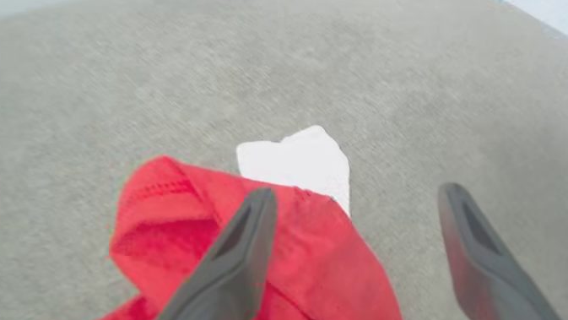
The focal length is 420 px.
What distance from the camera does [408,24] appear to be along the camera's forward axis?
37.3cm

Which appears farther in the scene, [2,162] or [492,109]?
[492,109]

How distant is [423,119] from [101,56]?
226 mm

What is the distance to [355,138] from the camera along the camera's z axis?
0.898ft

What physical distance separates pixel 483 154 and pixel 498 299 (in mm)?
240

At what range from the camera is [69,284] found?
0.20 metres

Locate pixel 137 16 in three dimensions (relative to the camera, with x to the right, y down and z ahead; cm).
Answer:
(-11.0, -11.0, 34.8)

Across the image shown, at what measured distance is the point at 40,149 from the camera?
254 millimetres

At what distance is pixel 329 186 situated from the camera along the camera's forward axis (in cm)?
24.5

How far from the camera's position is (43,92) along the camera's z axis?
0.28m

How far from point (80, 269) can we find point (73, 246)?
0.51 inches

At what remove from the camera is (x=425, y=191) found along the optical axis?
0.831 ft

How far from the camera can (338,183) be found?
0.810ft

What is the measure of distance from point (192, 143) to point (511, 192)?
209 mm

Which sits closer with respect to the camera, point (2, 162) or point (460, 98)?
point (2, 162)

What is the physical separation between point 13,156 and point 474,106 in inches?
11.80

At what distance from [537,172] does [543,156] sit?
0.063 ft

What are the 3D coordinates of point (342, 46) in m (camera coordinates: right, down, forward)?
(0.047, -0.093, 0.338)

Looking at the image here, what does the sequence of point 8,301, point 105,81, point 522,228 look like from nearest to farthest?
point 8,301 < point 522,228 < point 105,81

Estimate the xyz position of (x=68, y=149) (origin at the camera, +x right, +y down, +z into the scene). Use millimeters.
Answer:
(-116, -5, 254)

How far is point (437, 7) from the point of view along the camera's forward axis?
1.326ft

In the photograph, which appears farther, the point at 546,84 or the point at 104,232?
the point at 546,84

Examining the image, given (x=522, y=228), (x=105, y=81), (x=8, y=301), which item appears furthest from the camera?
(x=105, y=81)
